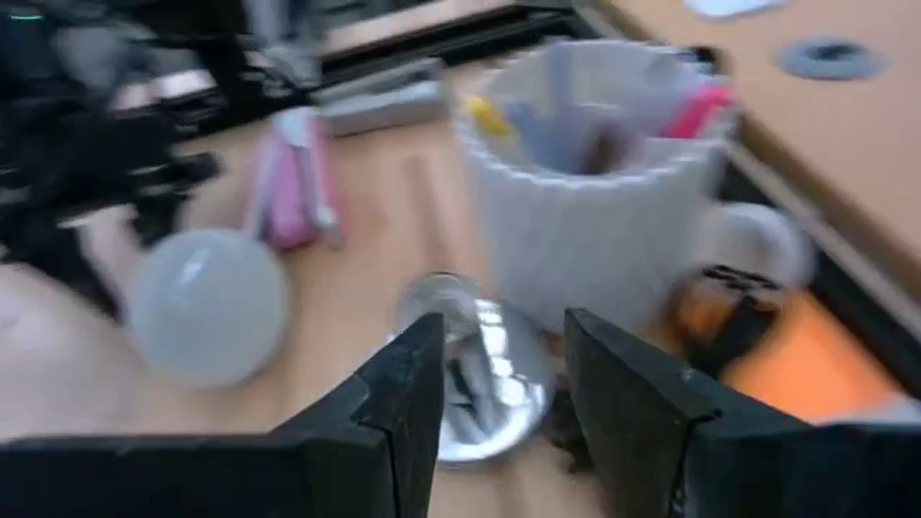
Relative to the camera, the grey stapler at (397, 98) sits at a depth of 44 centimetres.
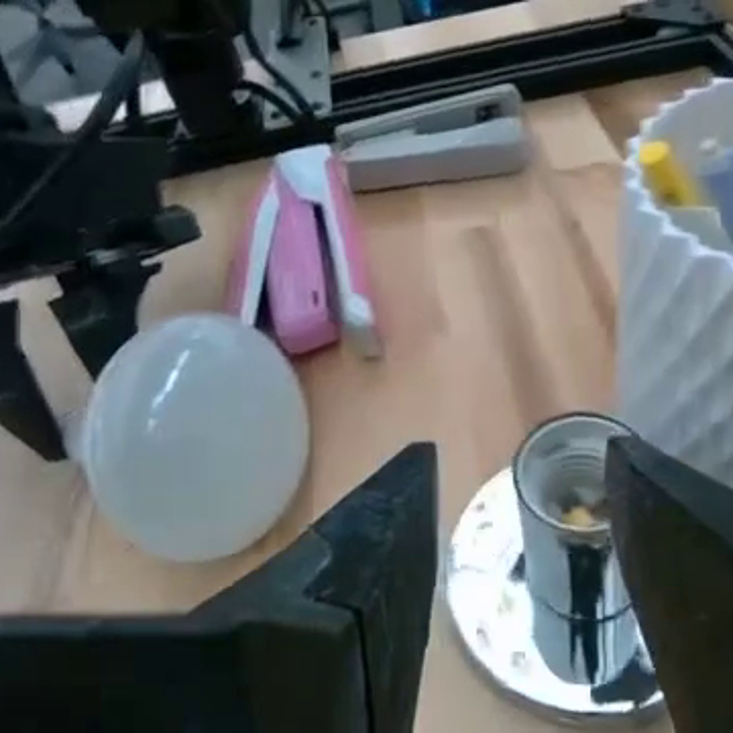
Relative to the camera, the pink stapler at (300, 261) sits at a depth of 35 centimetres.
